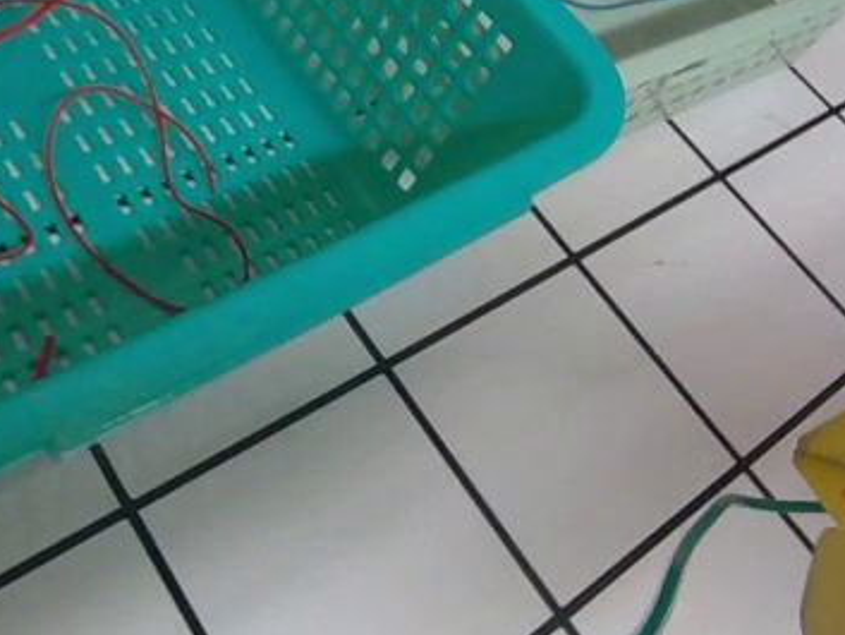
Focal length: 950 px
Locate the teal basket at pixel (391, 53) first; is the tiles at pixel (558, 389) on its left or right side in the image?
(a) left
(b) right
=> b
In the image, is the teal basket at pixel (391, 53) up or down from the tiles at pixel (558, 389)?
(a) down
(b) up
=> b
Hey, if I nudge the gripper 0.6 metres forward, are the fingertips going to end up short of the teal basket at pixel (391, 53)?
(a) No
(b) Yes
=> a
